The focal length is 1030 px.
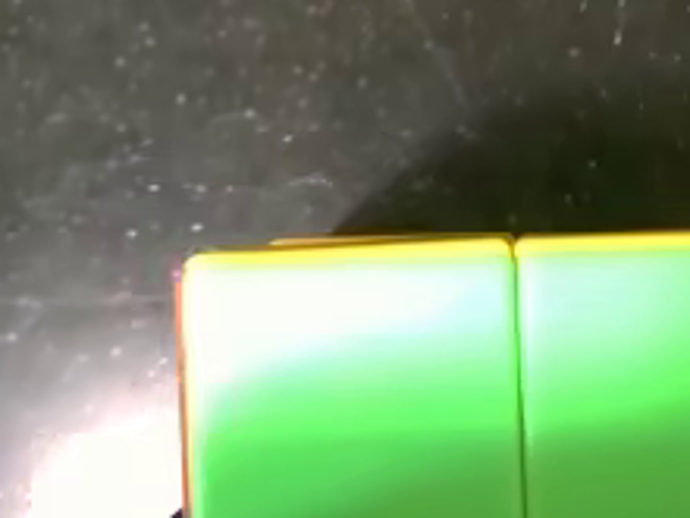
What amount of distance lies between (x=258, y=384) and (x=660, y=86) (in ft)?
0.227

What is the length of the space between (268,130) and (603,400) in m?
0.069

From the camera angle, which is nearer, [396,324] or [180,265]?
[396,324]

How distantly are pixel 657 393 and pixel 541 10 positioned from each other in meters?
0.065

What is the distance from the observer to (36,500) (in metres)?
0.139

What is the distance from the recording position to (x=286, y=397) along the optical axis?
0.264 feet

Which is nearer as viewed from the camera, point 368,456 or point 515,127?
point 368,456

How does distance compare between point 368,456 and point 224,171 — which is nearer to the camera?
point 368,456

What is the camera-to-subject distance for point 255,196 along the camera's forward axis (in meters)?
0.133

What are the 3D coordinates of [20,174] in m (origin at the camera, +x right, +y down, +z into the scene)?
(-0.040, -0.011, 0.139)

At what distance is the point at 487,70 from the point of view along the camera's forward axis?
12.7 centimetres

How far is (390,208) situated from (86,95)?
0.136 feet

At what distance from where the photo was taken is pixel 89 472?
13.8 centimetres

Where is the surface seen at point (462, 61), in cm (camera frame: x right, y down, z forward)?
(1.5, -2.5, 12.8)

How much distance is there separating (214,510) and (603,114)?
0.070m

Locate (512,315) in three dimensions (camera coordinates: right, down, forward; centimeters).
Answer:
(1.3, 0.4, 7.7)

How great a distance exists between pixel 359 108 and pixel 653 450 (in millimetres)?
68

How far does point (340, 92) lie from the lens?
131 mm

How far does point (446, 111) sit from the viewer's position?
128mm

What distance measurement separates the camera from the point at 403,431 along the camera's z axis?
79 mm

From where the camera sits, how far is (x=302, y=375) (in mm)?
80
